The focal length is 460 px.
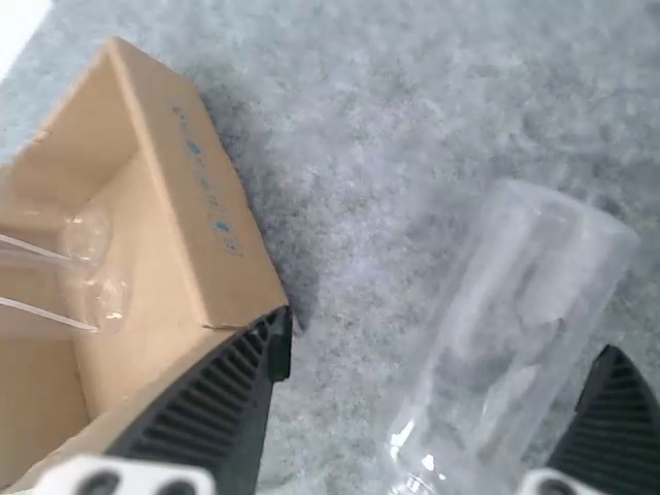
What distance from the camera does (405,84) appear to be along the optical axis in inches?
7.84

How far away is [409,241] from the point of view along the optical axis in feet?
0.60

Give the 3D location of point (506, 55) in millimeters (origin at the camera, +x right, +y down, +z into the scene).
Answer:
(64, -74, 178)

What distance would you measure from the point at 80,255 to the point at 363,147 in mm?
191

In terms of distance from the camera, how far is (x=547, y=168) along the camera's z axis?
0.16 metres

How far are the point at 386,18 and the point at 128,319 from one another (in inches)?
7.98

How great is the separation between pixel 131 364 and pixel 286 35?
19.1 cm

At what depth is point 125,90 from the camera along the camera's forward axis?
20.9cm

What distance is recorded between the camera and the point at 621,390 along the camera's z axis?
0.314ft

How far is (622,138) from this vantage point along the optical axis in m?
0.15

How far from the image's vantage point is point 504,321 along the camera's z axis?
6.25 inches

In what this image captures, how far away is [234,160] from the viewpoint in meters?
0.24

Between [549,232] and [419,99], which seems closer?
[549,232]

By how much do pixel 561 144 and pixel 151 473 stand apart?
0.511 ft

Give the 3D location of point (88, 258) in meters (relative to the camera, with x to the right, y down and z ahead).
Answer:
(-0.151, 0.006, 0.280)

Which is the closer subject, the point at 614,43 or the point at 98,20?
the point at 614,43

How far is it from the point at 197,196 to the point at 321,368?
3.48 inches

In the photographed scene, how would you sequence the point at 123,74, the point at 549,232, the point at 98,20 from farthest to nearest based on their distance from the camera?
the point at 98,20
the point at 123,74
the point at 549,232

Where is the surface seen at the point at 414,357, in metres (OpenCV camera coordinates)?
(0.028, 0.040, 0.173)

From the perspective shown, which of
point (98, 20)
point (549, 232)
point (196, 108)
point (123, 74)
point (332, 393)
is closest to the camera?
point (549, 232)

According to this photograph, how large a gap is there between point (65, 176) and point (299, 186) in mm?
146

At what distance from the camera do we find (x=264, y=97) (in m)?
0.24

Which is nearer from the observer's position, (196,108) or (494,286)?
(494,286)
